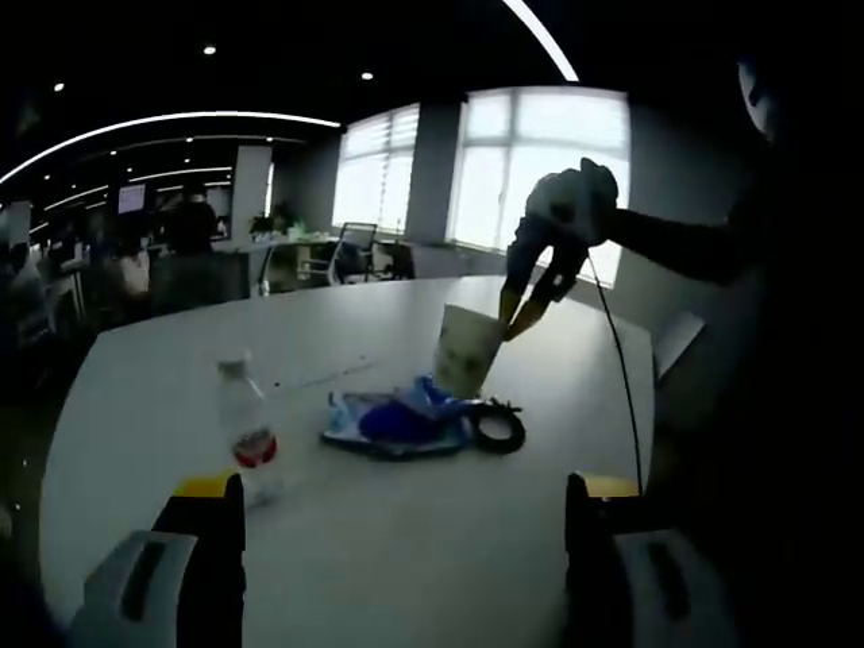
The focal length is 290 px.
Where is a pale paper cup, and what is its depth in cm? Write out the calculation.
Location: (466, 351)
Opposite edges: (436, 346), (492, 361)
Size in the image = sqrt((492 - 436)**2 + (361 - 346)**2) = 58 px
Real size ~ 5.6 cm
Depth = focal length * real size / size in the image = 290 * 5.6 / 58 = 28.0 cm
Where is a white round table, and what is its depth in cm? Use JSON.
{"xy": [405, 542], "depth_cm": 24.8}
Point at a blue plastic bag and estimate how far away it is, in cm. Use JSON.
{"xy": [400, 420], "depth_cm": 40.5}
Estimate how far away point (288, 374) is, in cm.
50.4
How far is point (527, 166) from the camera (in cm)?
213.3
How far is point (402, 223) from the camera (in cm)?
342.1
